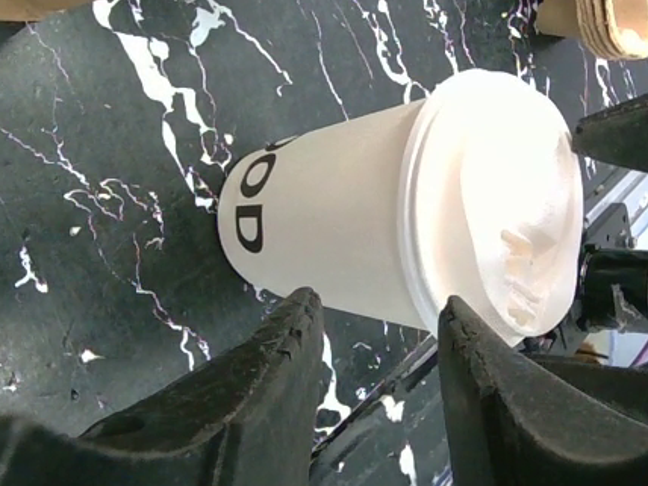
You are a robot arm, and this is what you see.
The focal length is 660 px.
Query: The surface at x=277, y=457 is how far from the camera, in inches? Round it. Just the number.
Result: 4
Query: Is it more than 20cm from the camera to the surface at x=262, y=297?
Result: Yep
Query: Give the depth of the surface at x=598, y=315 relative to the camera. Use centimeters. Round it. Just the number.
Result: 47
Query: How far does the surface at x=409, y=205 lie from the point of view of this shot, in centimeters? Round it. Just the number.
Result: 18
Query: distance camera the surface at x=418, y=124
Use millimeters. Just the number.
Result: 187
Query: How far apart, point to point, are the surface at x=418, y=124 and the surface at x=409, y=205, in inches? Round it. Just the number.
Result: 1
